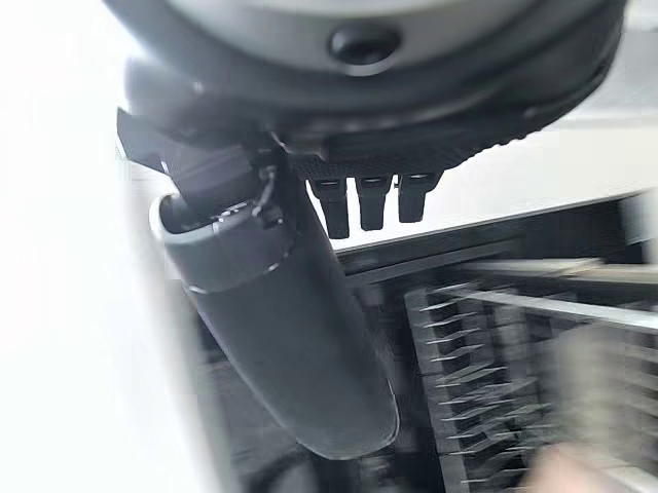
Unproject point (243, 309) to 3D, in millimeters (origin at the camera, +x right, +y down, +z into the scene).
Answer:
(-19, 12, 69)

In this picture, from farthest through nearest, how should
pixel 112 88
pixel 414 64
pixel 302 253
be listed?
pixel 112 88
pixel 302 253
pixel 414 64

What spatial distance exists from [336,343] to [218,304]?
0.028 metres

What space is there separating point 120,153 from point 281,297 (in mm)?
210

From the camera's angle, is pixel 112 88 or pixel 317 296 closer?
pixel 317 296

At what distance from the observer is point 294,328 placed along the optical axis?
70 millimetres

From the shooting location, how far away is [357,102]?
4.6cm

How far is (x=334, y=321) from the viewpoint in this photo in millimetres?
71

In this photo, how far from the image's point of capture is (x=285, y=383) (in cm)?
8.1

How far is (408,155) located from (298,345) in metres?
0.048

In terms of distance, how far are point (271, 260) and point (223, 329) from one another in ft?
0.072

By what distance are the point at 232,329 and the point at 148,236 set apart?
0.177 metres

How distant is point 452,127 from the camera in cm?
5.1

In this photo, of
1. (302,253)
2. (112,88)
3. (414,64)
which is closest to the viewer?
(414,64)

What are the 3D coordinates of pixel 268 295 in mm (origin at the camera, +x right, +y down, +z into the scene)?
(-13, 8, 67)

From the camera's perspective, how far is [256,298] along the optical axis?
0.067 metres

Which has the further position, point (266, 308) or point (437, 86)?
point (266, 308)

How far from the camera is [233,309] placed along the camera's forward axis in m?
0.069

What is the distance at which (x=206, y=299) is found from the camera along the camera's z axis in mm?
68

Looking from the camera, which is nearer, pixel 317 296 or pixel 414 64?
pixel 414 64

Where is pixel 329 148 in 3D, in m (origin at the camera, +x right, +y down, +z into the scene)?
(0.000, -0.019, 0.055)

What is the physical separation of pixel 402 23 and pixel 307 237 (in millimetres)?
38

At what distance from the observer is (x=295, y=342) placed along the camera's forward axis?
0.237 feet
